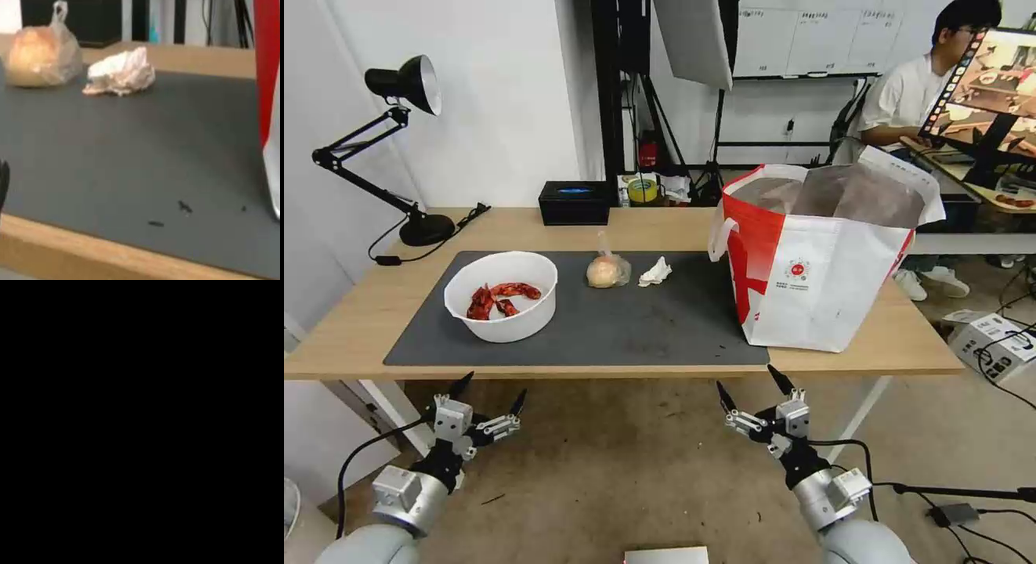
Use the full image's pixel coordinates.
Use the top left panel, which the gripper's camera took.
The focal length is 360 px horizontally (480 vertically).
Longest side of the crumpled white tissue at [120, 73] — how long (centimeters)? About 9.2 cm.
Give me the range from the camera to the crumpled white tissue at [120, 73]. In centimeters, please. About 46.5 cm.
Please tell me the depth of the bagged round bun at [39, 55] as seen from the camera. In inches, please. About 19.0 in.
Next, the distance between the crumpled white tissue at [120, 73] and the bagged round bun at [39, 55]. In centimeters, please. About 11.2 cm.
